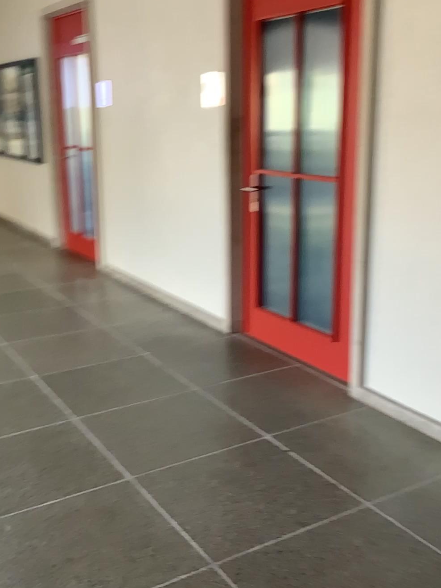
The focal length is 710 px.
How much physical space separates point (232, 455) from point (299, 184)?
176cm

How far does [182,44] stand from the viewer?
4.86 metres

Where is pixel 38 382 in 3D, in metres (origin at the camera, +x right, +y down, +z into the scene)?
(-1.00, 0.48, 3.97)

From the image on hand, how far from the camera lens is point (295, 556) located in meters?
2.44

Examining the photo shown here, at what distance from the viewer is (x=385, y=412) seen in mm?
3521

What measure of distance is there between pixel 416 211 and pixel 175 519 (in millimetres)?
1712

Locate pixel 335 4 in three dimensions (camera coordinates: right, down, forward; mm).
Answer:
(588, -1477, 3584)

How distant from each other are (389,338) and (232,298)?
1.45 meters

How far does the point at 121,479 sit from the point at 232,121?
8.12ft

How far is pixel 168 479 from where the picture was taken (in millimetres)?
2949

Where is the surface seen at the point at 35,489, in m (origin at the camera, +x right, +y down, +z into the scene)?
(-0.74, 0.78, 2.88)

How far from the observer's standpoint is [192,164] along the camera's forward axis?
16.2ft

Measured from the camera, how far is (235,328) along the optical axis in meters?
4.76

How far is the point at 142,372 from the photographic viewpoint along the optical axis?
4123 millimetres

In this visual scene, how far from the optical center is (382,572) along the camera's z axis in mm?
2348

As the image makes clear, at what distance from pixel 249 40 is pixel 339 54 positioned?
0.88m

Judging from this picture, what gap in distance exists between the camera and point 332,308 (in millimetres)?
3841
